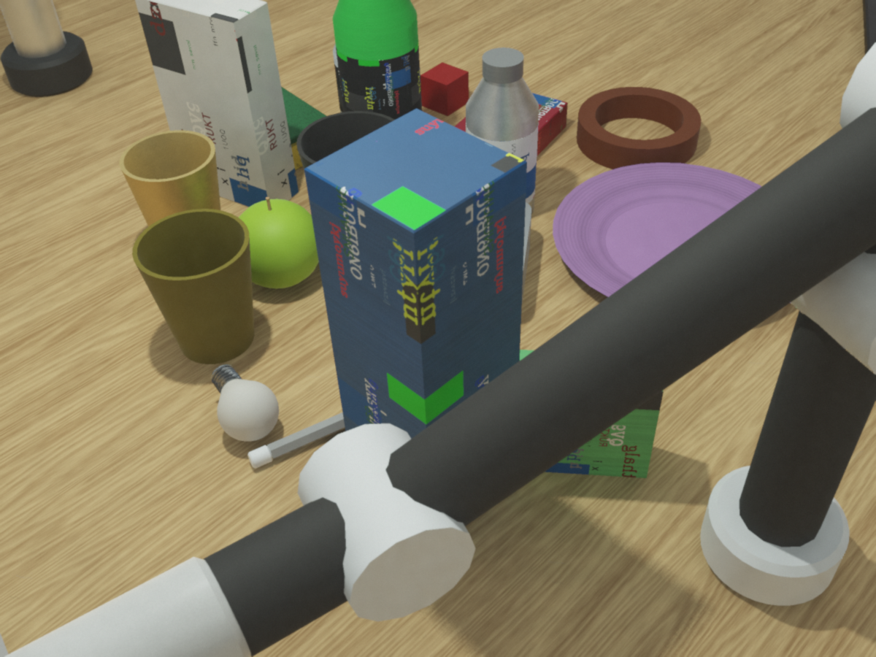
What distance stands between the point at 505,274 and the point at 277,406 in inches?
8.14

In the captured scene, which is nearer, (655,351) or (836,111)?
(655,351)

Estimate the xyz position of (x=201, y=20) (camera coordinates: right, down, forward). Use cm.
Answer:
(-16.8, -22.0, 65.3)

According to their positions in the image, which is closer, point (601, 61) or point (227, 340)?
point (227, 340)

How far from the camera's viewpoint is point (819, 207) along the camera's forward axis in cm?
32.0

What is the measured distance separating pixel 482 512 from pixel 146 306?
39.7cm

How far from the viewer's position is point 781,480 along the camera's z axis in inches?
17.21

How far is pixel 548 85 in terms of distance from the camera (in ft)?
2.929

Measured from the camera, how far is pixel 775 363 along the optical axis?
609mm

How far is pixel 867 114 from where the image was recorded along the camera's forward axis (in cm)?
32.8

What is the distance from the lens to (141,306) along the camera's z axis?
2.208ft

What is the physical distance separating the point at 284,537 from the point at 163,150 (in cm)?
42.8

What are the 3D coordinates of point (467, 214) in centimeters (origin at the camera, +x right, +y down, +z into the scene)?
(1.2, -4.7, 37.9)

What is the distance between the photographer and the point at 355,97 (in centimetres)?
71.0

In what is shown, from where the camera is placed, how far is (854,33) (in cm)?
95.0

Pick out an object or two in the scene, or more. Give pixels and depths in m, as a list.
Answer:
- cup (171, 163): 0.697 m
- bulb (244, 405): 0.551 m

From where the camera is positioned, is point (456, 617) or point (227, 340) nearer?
point (456, 617)

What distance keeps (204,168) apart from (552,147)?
315mm
